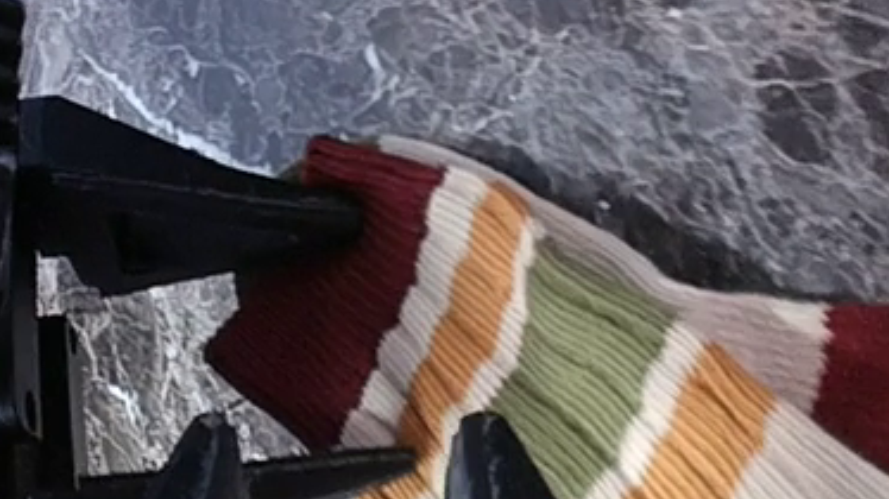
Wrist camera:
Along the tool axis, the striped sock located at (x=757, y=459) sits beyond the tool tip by 1.1 cm.
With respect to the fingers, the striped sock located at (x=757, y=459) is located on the right.
